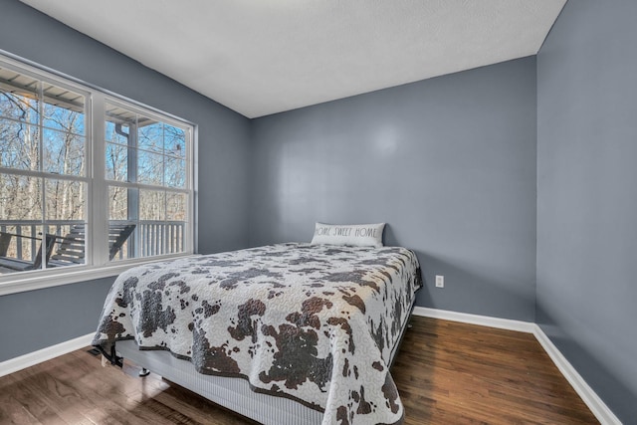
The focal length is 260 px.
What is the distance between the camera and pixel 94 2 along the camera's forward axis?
5.68 feet

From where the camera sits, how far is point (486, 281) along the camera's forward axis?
2436 millimetres

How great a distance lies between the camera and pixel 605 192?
1288 mm

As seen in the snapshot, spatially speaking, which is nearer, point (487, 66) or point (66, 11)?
point (66, 11)

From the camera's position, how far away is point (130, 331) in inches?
57.8

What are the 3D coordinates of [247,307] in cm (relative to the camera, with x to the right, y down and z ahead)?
(-31, 42, 113)

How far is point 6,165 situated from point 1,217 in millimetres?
363

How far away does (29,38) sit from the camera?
5.82 ft

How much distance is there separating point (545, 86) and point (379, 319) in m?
2.34

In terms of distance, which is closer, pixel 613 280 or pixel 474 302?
pixel 613 280

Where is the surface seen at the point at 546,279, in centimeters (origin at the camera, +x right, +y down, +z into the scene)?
(181, 53, 203)

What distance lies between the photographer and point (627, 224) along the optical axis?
1.14 m

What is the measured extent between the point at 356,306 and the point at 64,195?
255 cm

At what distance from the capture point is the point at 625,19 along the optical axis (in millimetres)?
1180

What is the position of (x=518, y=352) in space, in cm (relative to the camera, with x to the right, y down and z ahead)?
(150, 105, 192)

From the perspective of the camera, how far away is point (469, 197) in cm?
251

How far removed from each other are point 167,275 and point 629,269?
224 cm

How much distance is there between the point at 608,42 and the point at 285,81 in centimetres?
243

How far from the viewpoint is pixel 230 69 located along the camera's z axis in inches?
101

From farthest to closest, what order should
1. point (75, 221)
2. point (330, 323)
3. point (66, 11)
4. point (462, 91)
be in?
point (462, 91)
point (75, 221)
point (66, 11)
point (330, 323)

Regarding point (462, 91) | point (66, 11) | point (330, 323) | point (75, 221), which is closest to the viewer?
point (330, 323)

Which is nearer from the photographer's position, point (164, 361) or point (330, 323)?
point (330, 323)

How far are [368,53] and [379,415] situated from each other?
256 centimetres
